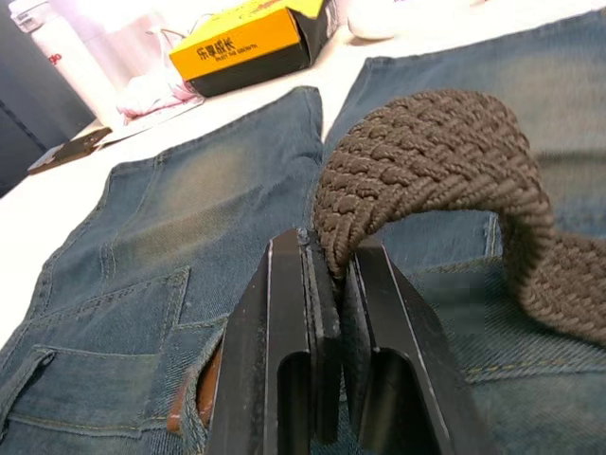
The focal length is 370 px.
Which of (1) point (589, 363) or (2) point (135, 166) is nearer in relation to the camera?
(1) point (589, 363)

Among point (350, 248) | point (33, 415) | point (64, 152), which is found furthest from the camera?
point (64, 152)

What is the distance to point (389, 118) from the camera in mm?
76

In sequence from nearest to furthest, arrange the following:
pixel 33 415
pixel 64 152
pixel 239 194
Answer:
pixel 33 415 < pixel 239 194 < pixel 64 152

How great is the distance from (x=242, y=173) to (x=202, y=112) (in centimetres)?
24.5

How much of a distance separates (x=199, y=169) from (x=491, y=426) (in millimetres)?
329

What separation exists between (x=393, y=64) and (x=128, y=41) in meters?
0.50

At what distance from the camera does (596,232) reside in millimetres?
143

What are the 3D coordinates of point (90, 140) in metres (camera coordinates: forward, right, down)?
(0.630, -0.365, -0.143)

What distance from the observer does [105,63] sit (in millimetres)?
693

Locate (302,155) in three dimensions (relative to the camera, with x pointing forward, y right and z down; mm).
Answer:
(285, 0, -52)

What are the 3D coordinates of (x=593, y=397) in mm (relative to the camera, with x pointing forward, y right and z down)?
(104, 83, 50)

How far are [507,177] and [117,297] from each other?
0.859 ft

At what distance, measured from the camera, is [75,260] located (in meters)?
0.33

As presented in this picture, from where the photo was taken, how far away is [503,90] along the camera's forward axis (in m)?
0.26

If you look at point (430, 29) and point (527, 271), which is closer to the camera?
point (527, 271)

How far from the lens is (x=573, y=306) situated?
0.11 m

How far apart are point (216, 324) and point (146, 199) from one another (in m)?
0.22

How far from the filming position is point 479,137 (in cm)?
7.4

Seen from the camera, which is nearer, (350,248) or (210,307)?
(350,248)

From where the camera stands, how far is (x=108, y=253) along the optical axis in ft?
1.03

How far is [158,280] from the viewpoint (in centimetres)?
25.4

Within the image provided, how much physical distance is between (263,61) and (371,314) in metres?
0.47
